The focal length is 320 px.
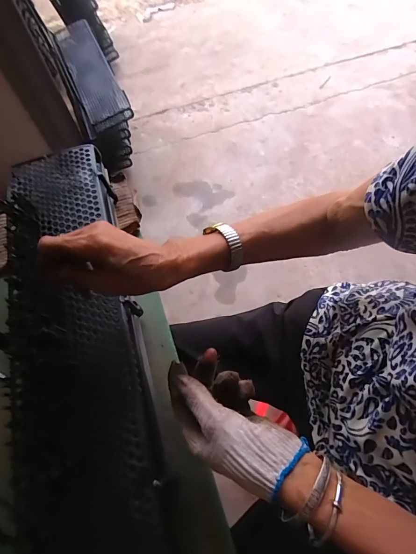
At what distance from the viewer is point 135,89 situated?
1686mm

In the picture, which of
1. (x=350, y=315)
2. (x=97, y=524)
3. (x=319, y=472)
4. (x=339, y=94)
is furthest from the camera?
(x=339, y=94)

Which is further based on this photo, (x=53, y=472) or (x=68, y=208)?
(x=68, y=208)

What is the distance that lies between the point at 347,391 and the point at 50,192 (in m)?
0.494

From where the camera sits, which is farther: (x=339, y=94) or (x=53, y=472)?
(x=339, y=94)

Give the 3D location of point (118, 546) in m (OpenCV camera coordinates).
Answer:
(-0.082, 0.248, 0.298)

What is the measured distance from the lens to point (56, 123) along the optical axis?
1.126m

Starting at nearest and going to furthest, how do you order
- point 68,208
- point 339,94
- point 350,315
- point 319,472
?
point 319,472 < point 350,315 < point 68,208 < point 339,94

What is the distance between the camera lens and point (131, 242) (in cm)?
31.3

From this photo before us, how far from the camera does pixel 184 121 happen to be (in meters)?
1.559

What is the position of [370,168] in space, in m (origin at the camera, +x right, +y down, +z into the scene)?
(0.684, -0.455, 1.360)

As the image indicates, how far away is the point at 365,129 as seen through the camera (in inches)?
56.78

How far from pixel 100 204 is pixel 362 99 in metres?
1.582

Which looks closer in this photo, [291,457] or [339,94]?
[291,457]

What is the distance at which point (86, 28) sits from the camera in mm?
1352

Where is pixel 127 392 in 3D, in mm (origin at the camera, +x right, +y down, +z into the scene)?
(-92, 133, 372)

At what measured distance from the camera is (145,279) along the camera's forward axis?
32.0 centimetres

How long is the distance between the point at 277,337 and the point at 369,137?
1.310m

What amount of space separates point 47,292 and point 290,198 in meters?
1.152

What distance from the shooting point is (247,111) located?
1555 mm

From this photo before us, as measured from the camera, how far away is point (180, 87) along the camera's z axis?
1.718 m

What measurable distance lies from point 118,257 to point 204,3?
2.648 metres

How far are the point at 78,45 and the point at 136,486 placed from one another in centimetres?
158.8
